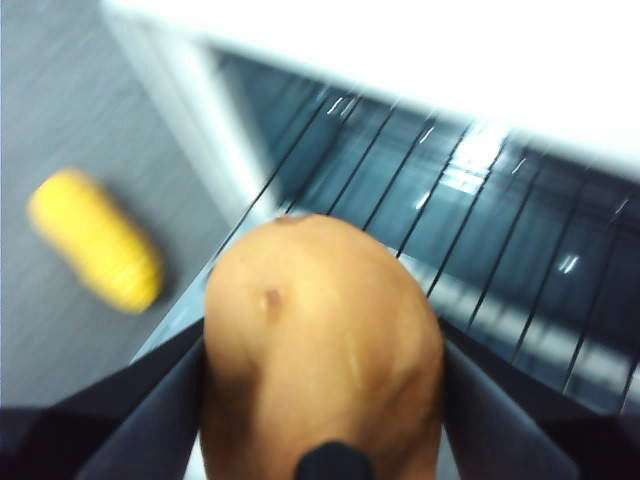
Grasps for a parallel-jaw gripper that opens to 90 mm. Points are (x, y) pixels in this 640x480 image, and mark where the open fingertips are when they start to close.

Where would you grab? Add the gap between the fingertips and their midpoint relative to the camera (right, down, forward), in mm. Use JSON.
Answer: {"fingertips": [[72, 277], [147, 215]], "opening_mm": 68, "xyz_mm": [-163, 6, 340]}

